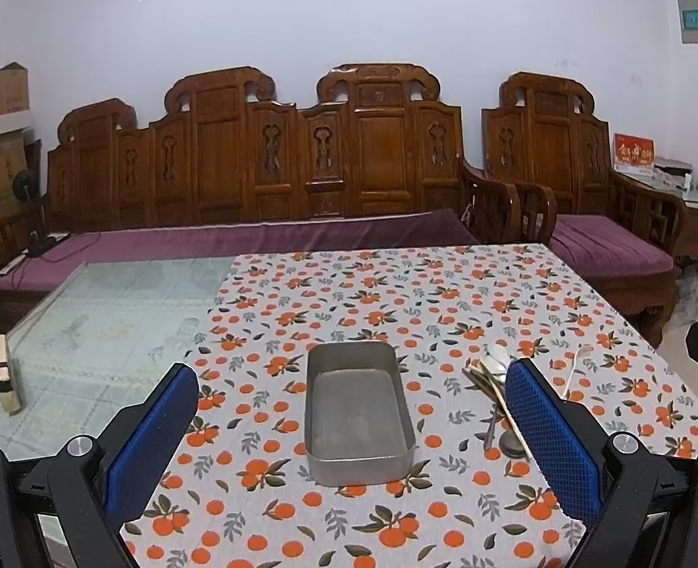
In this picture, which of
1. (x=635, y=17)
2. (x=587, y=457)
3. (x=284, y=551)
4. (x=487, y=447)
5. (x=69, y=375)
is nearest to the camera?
(x=587, y=457)

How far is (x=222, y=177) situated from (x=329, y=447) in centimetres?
137.2

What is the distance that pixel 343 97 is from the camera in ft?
4.791

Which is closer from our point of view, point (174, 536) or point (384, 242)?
point (174, 536)

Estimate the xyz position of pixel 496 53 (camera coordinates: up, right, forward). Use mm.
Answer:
(1012, 660, 1365)

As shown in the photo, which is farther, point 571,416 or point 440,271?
point 440,271

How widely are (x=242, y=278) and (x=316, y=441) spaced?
494 mm

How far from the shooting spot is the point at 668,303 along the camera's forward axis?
1.106 meters

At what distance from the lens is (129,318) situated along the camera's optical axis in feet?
2.330

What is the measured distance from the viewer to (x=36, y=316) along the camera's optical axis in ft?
2.265

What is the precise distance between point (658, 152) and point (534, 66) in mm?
872

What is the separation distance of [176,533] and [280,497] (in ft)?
0.419

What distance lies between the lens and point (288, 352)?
611 millimetres

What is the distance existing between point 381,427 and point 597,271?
0.978 meters

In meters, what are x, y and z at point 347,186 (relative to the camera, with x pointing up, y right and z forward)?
(0.400, -0.007, 1.533)

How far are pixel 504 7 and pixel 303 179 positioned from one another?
4.021 feet

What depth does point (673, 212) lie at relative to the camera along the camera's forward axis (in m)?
1.075

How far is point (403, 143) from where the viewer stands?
4.897 feet

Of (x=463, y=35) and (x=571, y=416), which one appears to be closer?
(x=571, y=416)

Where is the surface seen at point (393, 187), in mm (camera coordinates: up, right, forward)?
(399, 186, 1532)

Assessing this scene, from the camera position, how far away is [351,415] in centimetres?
48.5

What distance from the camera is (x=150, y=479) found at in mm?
78

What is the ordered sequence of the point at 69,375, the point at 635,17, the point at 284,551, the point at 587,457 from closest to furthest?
the point at 587,457 < the point at 284,551 < the point at 69,375 < the point at 635,17
